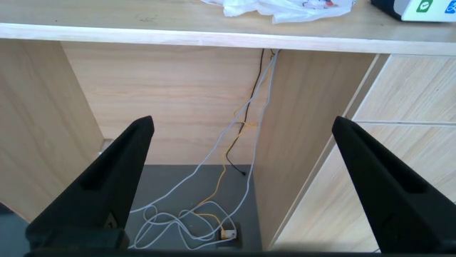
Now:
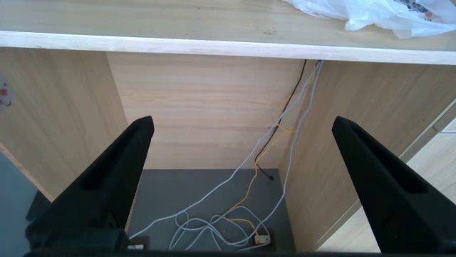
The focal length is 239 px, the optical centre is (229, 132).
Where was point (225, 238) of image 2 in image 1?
[191, 233]
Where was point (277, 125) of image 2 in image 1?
[242, 120]
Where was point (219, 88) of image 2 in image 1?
[179, 82]
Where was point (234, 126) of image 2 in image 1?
[201, 121]
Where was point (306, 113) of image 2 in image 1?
[268, 107]
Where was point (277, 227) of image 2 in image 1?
[244, 222]
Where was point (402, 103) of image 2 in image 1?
[327, 93]
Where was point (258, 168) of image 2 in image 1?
[230, 164]
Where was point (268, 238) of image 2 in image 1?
[234, 233]
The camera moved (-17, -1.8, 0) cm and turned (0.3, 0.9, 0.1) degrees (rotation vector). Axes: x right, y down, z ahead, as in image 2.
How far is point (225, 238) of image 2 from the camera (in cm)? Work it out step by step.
In image 1: (191, 233)
Lens distortion: small
With the camera's turn undone = (191, 233) rotated by (-0.3, -0.9, -0.1) degrees = (187, 235)
Parallax in x = 187 - 225 = -38 px
Pixels from centre = 187 - 229 = -42 px
Depth = (focal length * move right - pixels from centre * move ahead) / parallax = (239 * (-17) - (-42) * 0) / (-38) = (-4063 - 0) / (-38) = -4063 / (-38) = 106.9 cm
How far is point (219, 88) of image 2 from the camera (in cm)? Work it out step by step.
In image 1: (179, 82)
Lens distortion: small
With the camera's turn undone = (179, 82) rotated by (-0.3, -0.9, -0.1) degrees = (175, 83)
Parallax in x = 175 - 219 = -44 px
Pixels from centre = 175 - 229 = -54 px
Depth = (focal length * move right - pixels from centre * move ahead) / parallax = (239 * (-17) - (-54) * 0) / (-44) = (-4063 - 0) / (-44) = -4063 / (-44) = 92.3 cm
